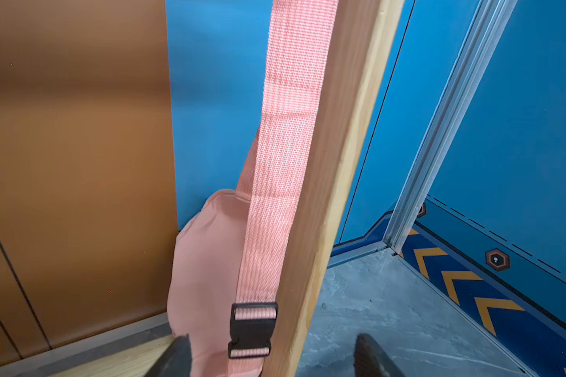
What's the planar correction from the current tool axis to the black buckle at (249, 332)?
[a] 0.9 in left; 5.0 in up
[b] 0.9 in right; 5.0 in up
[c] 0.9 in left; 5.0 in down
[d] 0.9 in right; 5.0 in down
c
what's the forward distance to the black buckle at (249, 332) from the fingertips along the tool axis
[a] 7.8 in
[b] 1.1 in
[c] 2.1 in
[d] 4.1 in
d
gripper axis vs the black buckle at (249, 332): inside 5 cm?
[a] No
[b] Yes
a
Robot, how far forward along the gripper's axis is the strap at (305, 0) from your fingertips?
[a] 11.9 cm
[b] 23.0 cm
a
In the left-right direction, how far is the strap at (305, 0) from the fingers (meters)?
0.017 m right
